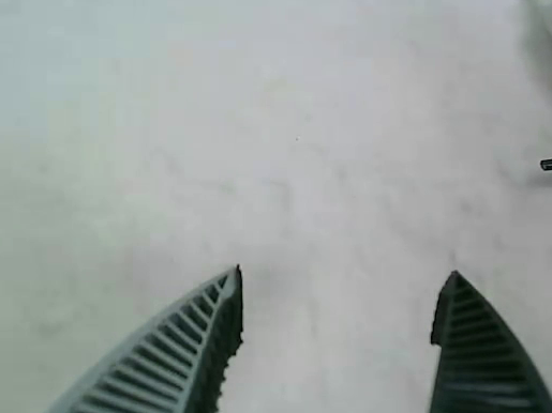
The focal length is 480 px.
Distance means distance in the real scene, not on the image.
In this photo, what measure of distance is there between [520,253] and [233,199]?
0.115 meters

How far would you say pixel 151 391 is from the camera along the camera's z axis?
8.4cm

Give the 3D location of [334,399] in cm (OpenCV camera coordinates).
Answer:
(2.1, 7.0, 17.9)

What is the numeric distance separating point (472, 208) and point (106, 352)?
0.156 meters

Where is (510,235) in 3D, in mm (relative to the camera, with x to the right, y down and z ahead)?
(90, 11, 188)

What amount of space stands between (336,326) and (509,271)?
68 millimetres

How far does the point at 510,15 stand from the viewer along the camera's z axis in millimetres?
218

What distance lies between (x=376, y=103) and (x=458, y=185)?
0.050 m

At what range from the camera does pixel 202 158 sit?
0.215 meters

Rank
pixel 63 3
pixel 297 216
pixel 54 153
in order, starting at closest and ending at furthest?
pixel 297 216 < pixel 54 153 < pixel 63 3

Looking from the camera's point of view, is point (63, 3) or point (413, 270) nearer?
point (413, 270)

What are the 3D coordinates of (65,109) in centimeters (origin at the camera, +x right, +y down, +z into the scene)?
(-10.1, -4.7, 23.2)

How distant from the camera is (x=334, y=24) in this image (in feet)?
0.749

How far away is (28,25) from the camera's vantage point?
0.825 ft

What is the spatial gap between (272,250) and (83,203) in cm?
8.9

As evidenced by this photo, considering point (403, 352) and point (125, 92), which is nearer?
point (403, 352)

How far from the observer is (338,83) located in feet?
0.716

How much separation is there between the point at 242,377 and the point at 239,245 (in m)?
0.051

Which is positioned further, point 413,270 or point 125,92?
point 125,92

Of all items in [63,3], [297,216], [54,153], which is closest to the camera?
[297,216]

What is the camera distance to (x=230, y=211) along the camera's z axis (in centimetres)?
20.6

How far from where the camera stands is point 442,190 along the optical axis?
0.197 meters

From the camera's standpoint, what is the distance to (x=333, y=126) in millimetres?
212
